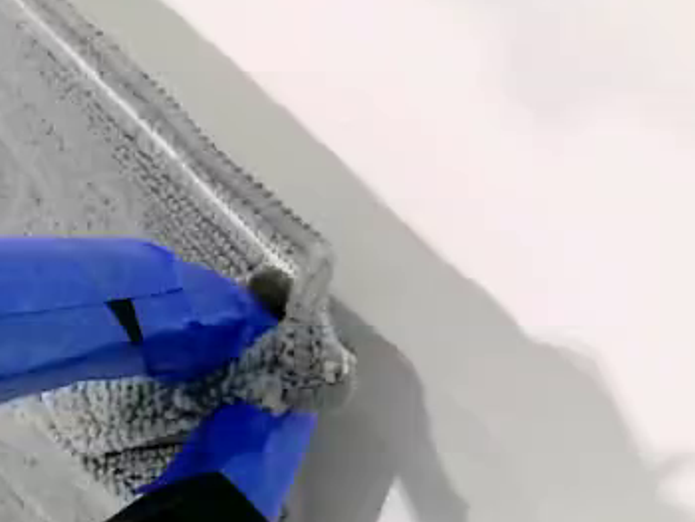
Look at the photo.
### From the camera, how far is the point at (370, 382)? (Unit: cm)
17.3 cm from the camera.

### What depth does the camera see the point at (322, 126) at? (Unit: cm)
Close to 17.1 cm.

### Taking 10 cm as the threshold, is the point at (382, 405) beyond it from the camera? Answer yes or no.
yes

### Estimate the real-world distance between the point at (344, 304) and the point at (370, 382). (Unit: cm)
About 1.6 cm apart.

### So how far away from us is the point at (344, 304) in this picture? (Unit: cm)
Estimated at 17.3 cm.

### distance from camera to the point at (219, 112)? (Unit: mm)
It's about 183 mm away.

